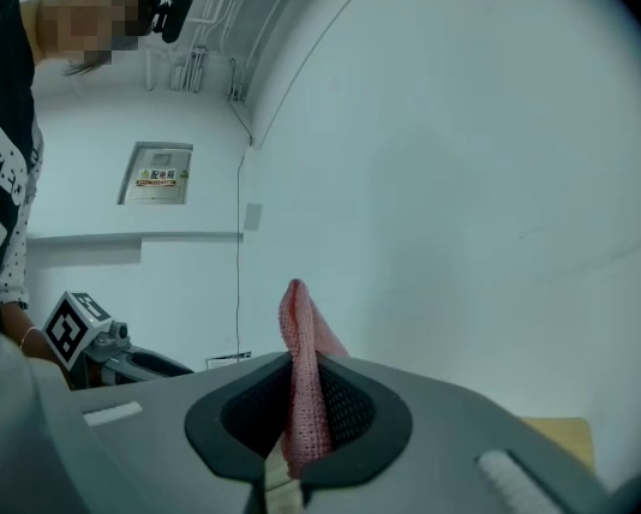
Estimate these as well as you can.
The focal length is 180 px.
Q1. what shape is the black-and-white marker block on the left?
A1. a cube

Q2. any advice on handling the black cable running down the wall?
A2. don't pull or snag it

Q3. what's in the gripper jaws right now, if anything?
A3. A pink textured cloth is pinched between the jaws.

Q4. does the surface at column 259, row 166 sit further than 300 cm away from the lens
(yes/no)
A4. No.

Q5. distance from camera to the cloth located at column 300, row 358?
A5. The camera is 8.5 cm from the cloth located at column 300, row 358.

